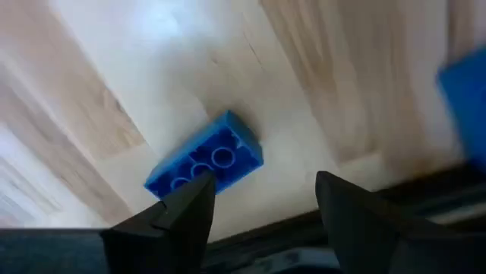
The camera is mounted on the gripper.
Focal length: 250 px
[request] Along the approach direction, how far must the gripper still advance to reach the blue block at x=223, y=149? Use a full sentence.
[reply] The approach-axis offset between the TCP and the blue block at x=223, y=149 is 2.7 centimetres.
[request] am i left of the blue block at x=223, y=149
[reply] No
